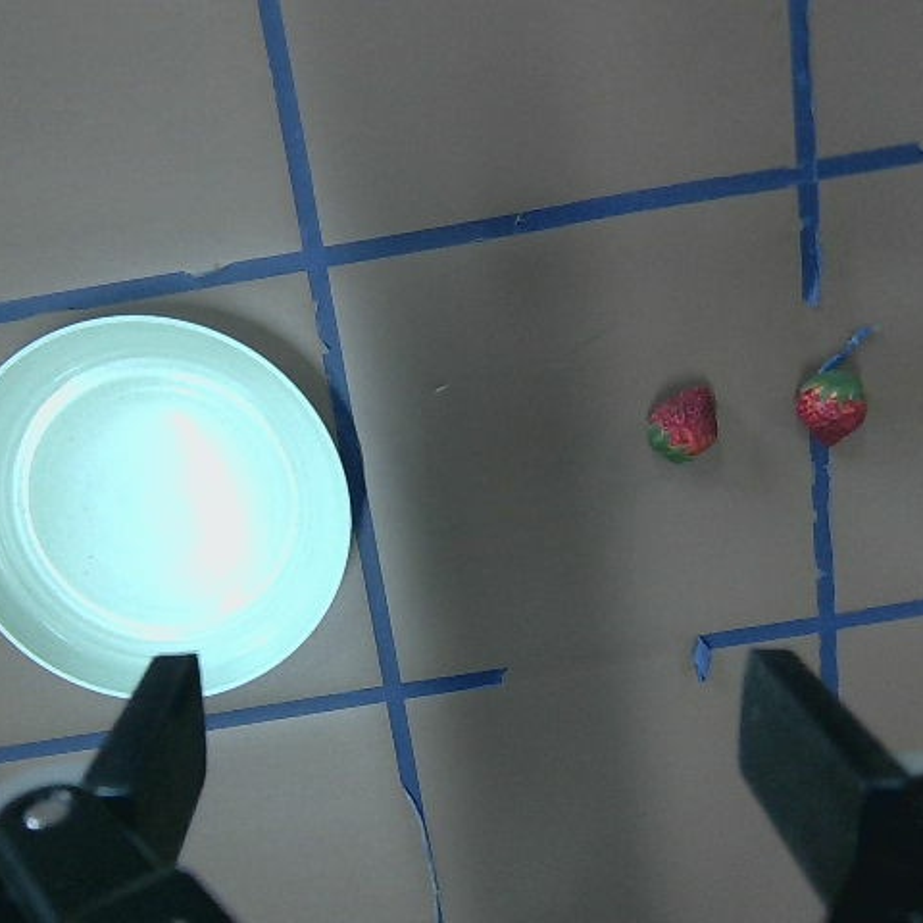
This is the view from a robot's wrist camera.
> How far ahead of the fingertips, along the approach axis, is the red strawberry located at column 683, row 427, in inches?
11.0 in
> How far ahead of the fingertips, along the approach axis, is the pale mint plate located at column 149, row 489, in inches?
11.5 in
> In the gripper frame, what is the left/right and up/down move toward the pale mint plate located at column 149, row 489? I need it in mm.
148 mm left, then 39 mm down
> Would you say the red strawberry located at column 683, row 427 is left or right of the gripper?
Right
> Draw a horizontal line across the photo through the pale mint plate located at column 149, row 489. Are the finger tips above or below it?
Below
